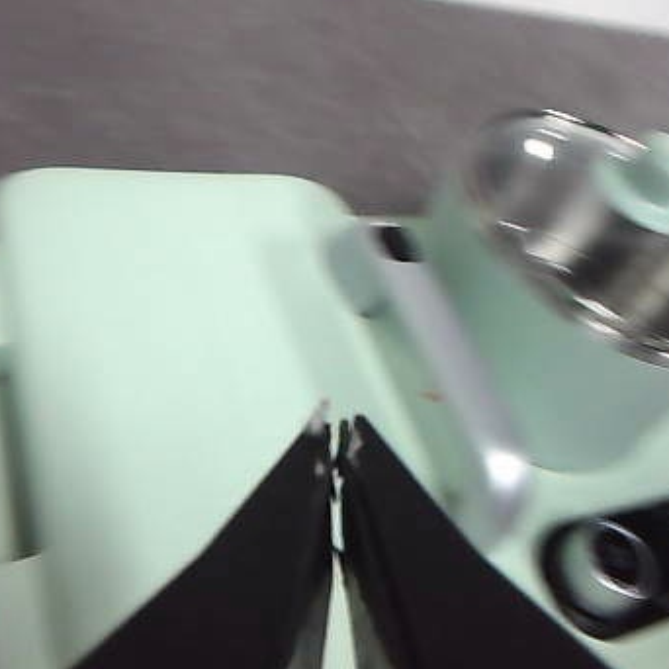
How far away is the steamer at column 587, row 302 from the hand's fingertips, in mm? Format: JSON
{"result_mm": 251}
